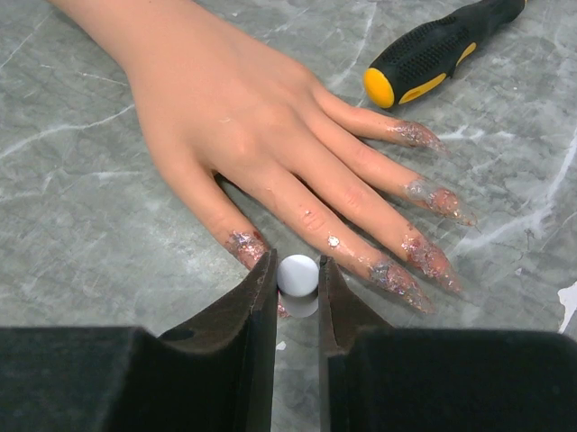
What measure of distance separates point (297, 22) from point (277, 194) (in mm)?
114

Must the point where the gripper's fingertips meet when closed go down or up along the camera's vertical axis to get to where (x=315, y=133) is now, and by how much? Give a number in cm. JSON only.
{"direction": "up", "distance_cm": 5.5}

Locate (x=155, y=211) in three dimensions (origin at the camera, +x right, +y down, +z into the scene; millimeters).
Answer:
(-65, -2, 197)

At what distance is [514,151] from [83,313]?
0.737 ft

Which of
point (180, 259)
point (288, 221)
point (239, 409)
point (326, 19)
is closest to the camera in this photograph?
point (239, 409)

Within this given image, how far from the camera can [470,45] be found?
0.189 m

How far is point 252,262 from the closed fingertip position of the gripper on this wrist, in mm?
29

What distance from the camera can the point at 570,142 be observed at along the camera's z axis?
191 millimetres

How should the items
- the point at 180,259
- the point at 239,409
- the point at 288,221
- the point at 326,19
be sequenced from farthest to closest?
the point at 326,19 → the point at 180,259 → the point at 288,221 → the point at 239,409

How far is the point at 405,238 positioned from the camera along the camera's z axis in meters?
0.165

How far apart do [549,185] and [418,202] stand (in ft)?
0.242

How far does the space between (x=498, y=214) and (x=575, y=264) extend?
4.2 centimetres

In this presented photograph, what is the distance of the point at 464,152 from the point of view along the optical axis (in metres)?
0.194

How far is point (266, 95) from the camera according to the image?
0.572ft

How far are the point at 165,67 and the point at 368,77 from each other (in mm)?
94

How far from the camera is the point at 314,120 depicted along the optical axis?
17.8 cm

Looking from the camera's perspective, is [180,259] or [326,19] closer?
[180,259]

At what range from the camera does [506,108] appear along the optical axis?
0.650 feet

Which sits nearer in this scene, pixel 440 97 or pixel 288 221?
pixel 288 221

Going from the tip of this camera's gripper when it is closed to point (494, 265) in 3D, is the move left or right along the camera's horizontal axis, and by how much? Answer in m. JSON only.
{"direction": "right", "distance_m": 0.093}

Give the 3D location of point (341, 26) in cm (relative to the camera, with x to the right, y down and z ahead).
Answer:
(3.0, -10.7, 21.8)

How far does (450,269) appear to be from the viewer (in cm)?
16.7

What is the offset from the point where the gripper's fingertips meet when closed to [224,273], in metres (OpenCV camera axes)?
(-0.034, 0.009, 0.038)

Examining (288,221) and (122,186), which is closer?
(288,221)

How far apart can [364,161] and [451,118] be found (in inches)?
2.43

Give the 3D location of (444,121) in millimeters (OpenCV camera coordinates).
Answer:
(82, -49, 199)

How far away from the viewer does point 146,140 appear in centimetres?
18.5
